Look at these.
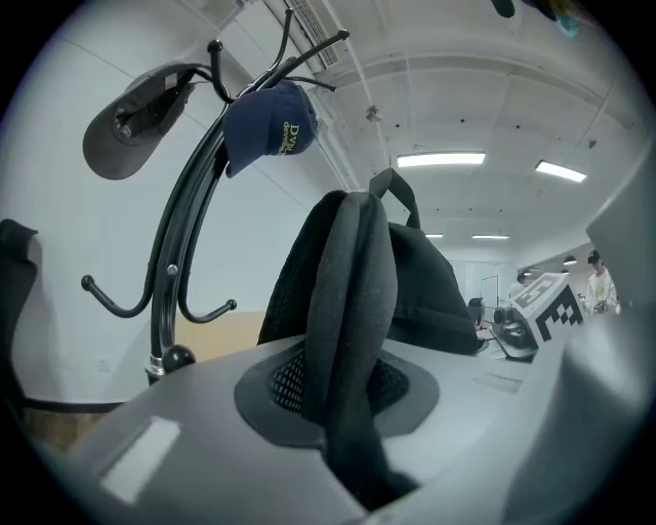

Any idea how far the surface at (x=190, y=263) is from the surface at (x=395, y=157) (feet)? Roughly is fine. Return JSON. {"result_ft": 11}
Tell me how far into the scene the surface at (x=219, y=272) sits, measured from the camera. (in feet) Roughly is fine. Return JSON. {"result_ft": 4}
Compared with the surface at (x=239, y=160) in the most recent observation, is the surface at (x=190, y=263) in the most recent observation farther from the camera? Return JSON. {"result": false}
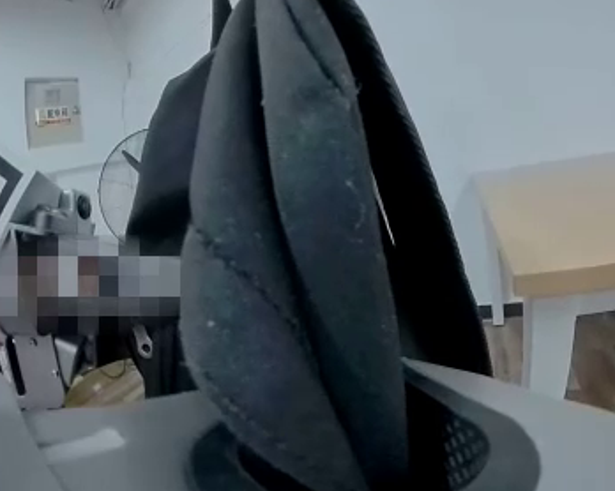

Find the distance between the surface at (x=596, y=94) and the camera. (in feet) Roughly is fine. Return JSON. {"result_ft": 2}
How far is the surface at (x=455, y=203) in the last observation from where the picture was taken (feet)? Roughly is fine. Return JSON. {"result_ft": 3}
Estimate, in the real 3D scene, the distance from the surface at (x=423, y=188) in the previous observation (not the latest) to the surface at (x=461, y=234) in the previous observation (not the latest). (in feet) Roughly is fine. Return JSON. {"result_ft": 10}
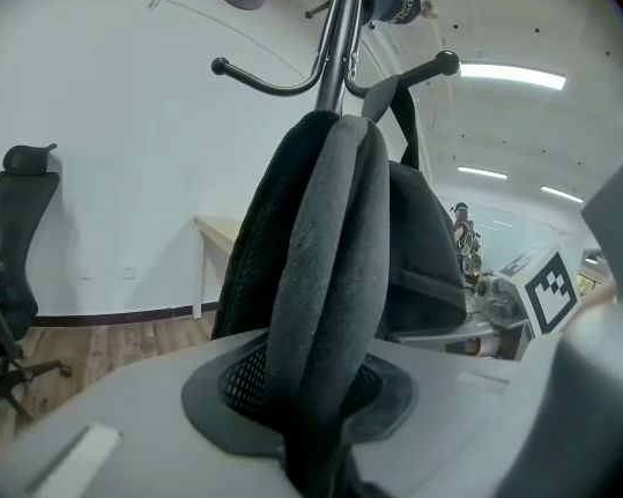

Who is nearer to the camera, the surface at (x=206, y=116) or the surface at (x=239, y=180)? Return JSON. {"result": "surface at (x=206, y=116)"}
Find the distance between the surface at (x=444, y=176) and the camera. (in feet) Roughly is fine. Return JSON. {"result_ft": 14}
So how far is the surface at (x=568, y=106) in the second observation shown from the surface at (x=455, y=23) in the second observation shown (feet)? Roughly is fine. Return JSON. {"result_ft": 2}
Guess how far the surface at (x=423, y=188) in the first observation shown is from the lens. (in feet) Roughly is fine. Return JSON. {"result_ft": 11}
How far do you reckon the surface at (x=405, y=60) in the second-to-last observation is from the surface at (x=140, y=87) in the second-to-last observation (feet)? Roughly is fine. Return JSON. {"result_ft": 7}
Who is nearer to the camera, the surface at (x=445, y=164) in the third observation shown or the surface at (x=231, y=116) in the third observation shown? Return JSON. {"result": "surface at (x=231, y=116) in the third observation shown"}
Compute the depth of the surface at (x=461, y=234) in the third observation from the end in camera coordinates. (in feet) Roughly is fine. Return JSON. {"result_ft": 15}
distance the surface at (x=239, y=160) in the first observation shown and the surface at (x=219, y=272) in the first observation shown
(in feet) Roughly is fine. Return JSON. {"result_ft": 4}
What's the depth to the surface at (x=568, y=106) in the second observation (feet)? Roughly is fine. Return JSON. {"result_ft": 2}
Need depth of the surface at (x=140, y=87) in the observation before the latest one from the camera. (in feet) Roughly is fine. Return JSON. {"result_ft": 6}
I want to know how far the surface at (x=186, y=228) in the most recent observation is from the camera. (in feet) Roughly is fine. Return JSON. {"result_ft": 3}
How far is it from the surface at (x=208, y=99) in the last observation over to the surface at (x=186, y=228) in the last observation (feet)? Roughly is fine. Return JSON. {"result_ft": 3}
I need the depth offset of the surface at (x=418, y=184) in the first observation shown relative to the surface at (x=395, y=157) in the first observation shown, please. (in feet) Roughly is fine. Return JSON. {"result_ft": 2}
